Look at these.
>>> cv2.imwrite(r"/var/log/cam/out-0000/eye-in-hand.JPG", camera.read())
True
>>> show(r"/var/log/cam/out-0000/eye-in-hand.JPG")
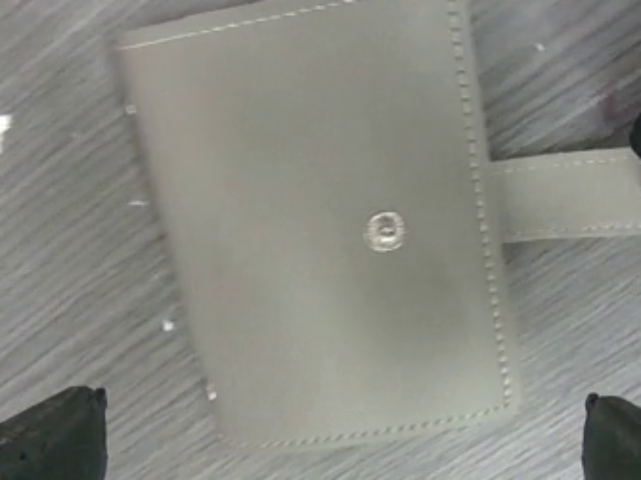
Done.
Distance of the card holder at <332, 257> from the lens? 0.186 m
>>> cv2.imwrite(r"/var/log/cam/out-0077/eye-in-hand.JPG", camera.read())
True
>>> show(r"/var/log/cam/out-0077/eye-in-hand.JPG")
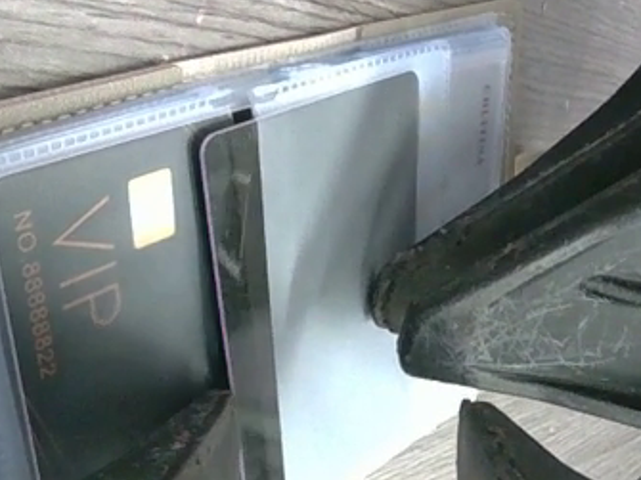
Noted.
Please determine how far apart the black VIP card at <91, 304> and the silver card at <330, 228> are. 0.052 m
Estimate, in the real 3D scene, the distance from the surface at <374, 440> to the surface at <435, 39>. 0.091 m
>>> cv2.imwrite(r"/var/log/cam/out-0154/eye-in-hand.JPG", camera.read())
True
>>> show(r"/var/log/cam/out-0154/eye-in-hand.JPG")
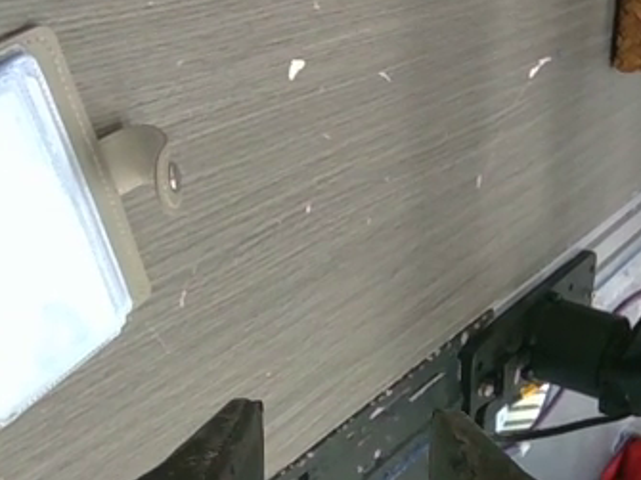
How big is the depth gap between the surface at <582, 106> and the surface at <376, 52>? 0.204 m
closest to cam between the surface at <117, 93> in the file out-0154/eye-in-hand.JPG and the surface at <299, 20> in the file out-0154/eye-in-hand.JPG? the surface at <117, 93> in the file out-0154/eye-in-hand.JPG
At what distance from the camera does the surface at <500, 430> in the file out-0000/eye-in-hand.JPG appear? 0.226 m
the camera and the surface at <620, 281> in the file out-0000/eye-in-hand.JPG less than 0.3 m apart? yes
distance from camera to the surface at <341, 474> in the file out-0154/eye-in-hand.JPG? 0.451 m
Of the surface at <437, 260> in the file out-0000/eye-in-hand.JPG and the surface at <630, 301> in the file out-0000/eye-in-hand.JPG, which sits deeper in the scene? the surface at <630, 301> in the file out-0000/eye-in-hand.JPG
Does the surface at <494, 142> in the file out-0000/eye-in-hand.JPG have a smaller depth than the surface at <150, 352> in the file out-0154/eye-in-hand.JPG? yes
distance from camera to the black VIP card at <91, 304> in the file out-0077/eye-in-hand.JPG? 0.126 m
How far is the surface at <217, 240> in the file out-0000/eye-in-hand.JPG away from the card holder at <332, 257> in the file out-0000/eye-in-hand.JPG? 0.026 m
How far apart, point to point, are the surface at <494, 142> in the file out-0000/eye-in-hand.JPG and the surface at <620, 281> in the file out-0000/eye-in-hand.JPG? 0.051 m
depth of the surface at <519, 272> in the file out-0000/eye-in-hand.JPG 0.213 m
